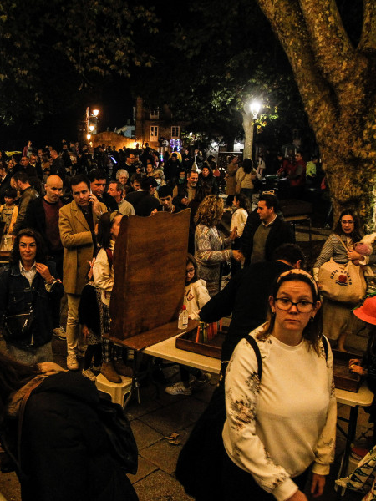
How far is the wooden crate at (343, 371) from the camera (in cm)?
350.4
